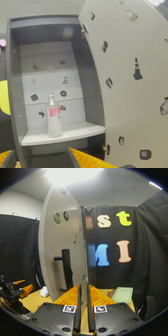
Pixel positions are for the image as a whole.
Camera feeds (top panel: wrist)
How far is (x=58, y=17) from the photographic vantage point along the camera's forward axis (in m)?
0.557

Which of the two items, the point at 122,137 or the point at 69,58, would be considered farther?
the point at 69,58

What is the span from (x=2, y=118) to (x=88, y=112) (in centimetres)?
65.7

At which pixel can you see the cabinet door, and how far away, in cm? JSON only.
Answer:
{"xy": [139, 86], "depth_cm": 29.8}

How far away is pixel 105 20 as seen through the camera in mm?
373

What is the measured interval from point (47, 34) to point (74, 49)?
0.221 metres

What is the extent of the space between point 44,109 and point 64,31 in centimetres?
56.3

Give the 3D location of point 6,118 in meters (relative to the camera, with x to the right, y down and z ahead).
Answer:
(-0.582, 0.307, 0.744)

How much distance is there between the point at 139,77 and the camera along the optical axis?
298 millimetres

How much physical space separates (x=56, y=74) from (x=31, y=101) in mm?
262

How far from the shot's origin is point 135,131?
30.5cm

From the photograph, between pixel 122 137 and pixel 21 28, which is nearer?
pixel 122 137

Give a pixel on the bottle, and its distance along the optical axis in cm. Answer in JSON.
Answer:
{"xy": [54, 121], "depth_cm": 44.1}

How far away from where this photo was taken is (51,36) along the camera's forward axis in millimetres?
706

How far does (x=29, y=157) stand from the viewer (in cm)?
44.7

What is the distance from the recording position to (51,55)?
2.606ft

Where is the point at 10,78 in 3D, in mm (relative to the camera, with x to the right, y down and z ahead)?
(-263, -26, 370)

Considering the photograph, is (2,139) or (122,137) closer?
(122,137)

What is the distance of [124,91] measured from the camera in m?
0.363
